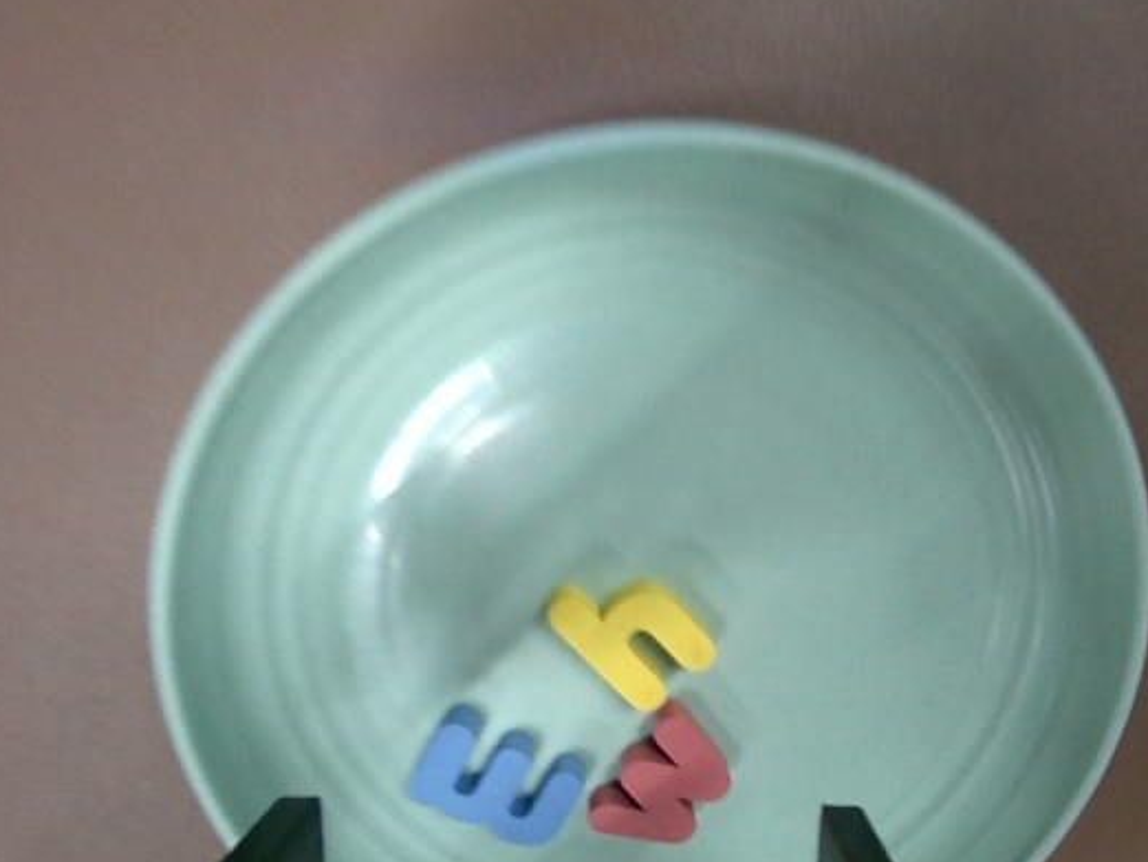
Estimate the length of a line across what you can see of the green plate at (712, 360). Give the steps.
True size: about 19.5 cm
Opposite edges: (218, 830), (1076, 329)
Size in pixels = sqrt((1076 - 218)^2 + (830 - 329)^2) = 994 px
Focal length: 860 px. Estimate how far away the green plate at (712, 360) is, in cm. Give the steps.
Distance from the camera = focal length * true size / size in pixels = 860 * 19.5 / 994 = 16.9 cm
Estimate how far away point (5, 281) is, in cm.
16.9
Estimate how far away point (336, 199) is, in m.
0.169
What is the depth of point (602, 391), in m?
0.177
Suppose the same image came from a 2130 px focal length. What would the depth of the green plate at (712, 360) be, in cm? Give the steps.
Distance from the camera = focal length * true size / size in pixels = 2130 * 19.5 / 994 = 41.8 cm
